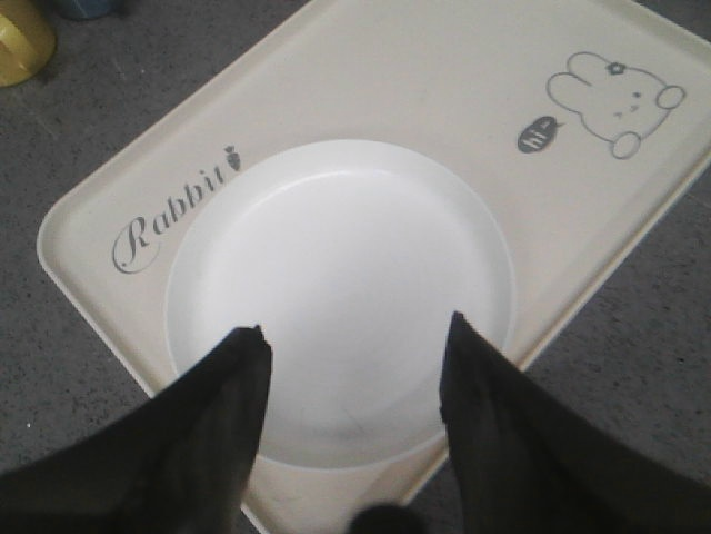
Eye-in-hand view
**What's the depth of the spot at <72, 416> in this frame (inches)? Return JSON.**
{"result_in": 11.5}

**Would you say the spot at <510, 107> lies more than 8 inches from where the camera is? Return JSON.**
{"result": true}

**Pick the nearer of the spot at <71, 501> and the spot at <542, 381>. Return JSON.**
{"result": "spot at <71, 501>"}

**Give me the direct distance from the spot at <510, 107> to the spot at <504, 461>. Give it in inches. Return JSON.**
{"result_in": 11.7}

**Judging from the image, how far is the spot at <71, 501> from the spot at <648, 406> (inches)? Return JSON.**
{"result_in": 11.0}

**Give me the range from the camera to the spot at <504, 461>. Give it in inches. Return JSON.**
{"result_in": 3.5}

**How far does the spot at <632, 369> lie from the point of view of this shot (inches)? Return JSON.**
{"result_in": 11.0}

